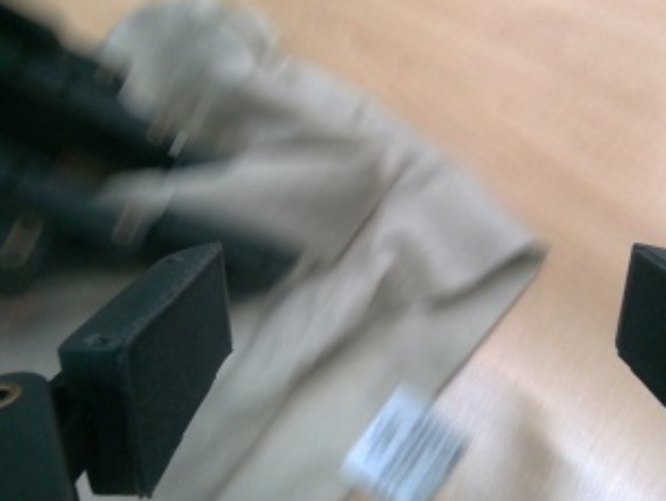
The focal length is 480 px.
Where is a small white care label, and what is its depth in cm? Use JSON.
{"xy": [402, 457], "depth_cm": 13.0}
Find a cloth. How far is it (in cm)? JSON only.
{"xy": [417, 265], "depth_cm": 16.2}
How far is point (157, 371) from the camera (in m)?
0.066
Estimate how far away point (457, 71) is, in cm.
21.6
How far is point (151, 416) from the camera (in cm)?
6.4
